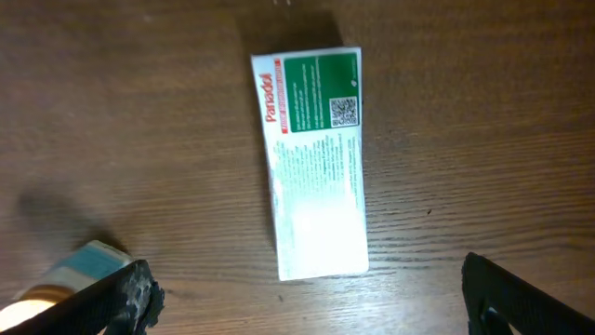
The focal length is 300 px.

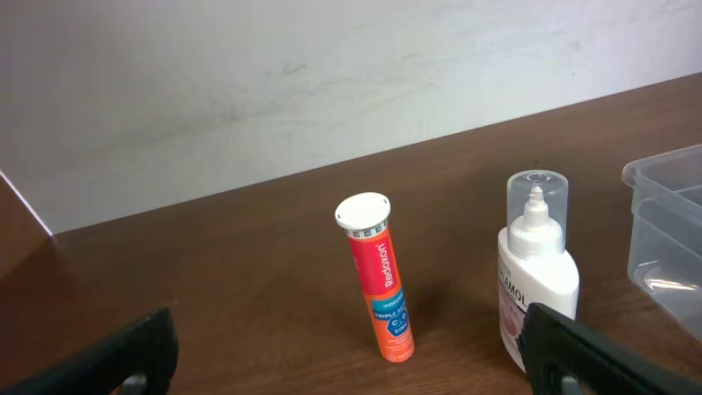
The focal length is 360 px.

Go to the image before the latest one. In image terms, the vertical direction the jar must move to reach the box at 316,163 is up.
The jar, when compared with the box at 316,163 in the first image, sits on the left.
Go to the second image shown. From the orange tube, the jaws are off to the left as seen in the photo.
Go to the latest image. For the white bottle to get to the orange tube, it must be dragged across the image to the left.
